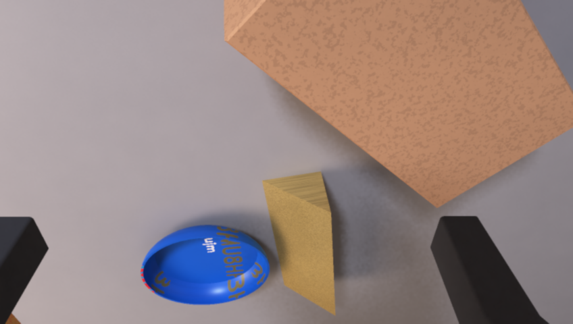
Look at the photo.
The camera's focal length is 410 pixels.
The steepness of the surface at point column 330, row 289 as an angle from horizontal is 42 deg.
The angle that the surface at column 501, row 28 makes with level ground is 0 deg.
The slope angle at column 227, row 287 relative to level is 57 deg.
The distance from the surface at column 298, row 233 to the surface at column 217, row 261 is 8 cm.
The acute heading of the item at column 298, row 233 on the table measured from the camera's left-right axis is 84 deg.
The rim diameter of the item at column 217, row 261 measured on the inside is 9 cm.
